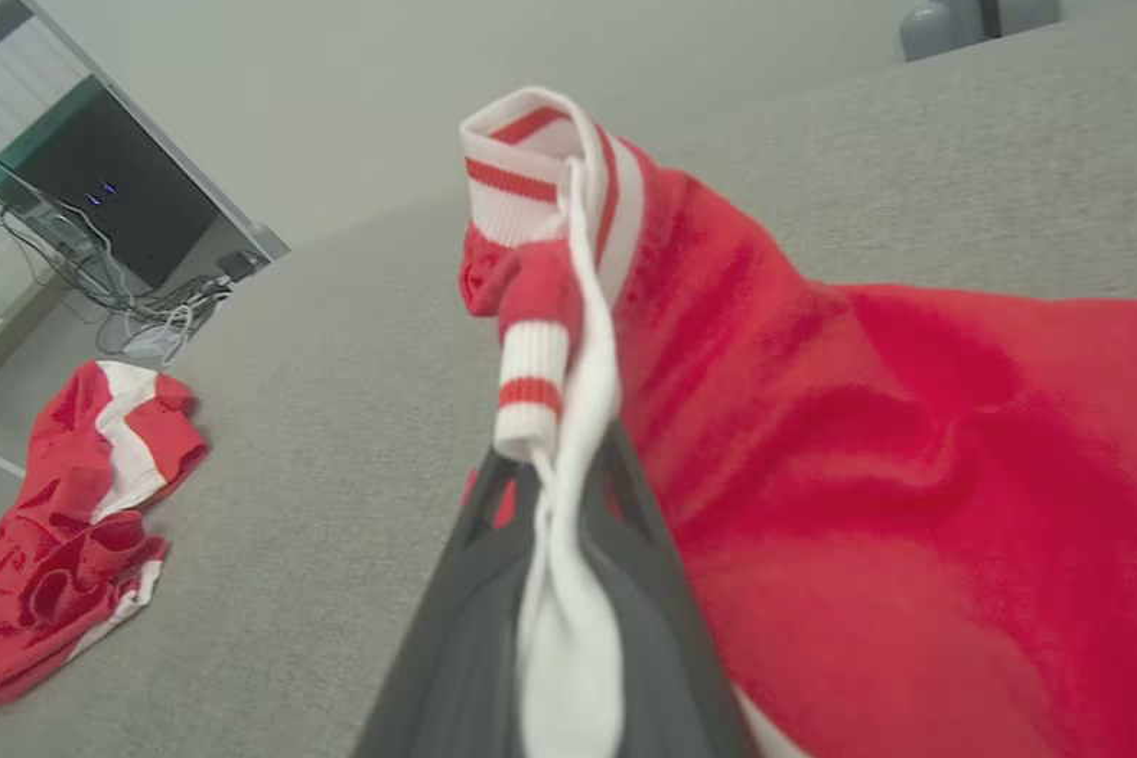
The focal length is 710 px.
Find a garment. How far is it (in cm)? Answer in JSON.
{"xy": [67, 559], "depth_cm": 34.3}
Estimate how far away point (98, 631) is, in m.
0.327
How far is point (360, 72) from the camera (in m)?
0.818
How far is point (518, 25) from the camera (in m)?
0.702
